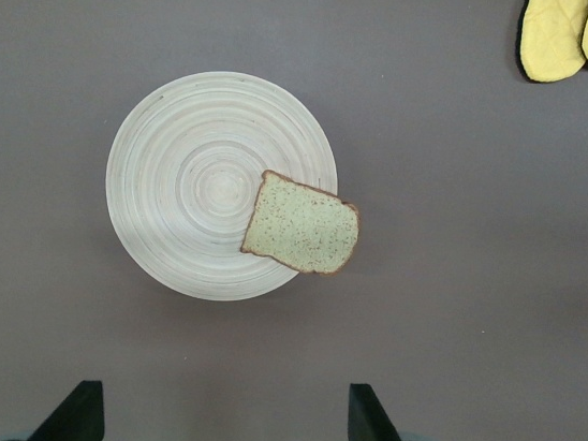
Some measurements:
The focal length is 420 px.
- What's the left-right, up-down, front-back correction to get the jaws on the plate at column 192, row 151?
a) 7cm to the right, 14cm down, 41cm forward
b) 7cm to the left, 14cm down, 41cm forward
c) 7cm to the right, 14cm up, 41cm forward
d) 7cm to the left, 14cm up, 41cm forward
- d)
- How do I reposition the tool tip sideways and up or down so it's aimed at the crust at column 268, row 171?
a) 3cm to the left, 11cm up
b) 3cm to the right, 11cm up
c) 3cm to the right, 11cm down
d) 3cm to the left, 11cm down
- b)
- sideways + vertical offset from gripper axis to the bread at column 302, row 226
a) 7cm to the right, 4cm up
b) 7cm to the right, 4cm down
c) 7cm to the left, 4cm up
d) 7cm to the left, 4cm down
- a)
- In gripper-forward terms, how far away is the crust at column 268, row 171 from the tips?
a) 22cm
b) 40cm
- b)
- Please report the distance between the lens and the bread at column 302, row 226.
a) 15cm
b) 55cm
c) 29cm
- b)
